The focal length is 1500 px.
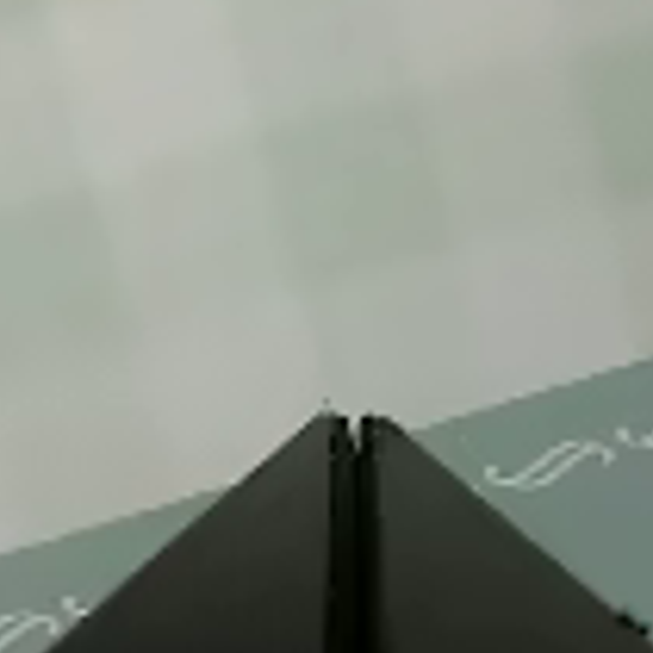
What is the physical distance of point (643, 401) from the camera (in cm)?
37.0

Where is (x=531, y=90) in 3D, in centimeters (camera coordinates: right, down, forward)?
(4.9, -5.7, 35.6)

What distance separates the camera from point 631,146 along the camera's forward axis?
1.187ft

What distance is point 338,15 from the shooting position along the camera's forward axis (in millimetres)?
347

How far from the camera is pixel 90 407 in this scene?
348mm

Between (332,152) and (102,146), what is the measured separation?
53 mm

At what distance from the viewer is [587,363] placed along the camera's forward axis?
367mm

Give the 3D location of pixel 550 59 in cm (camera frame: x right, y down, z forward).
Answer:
(5.4, -6.4, 35.6)

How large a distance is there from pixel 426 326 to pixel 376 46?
68 mm

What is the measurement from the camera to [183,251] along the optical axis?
0.347m

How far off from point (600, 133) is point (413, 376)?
0.074 metres

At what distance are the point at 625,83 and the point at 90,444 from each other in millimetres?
154

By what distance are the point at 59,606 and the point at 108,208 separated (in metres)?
0.093

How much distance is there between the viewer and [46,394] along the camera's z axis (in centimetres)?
34.6

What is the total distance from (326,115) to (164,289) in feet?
0.182

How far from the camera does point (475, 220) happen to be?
358 millimetres

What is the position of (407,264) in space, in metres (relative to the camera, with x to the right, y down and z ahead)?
(0.019, -0.015, 0.356)

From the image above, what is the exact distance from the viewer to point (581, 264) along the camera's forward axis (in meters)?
0.363
